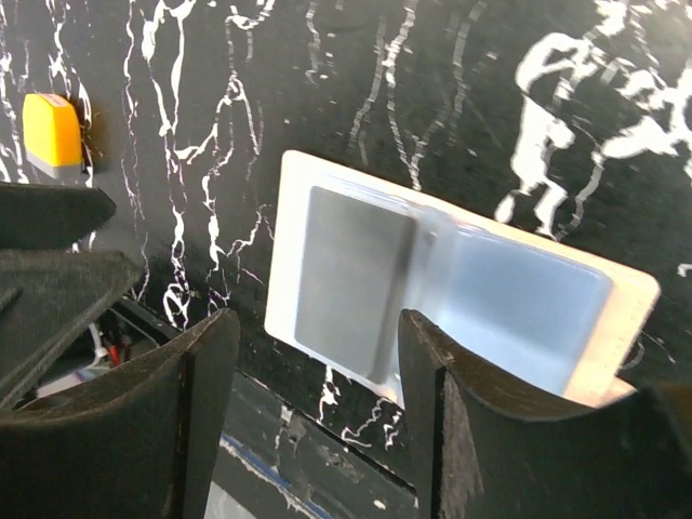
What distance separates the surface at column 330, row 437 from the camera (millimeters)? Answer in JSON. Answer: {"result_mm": 274}
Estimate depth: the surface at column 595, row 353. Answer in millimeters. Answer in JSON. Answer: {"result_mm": 167}
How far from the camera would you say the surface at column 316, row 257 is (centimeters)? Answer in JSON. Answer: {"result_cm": 22.7}
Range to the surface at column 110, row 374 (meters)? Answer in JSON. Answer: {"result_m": 0.091}
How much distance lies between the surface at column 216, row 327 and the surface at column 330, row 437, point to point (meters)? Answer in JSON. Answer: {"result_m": 0.176}
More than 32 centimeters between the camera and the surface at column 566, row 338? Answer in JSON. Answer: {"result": false}
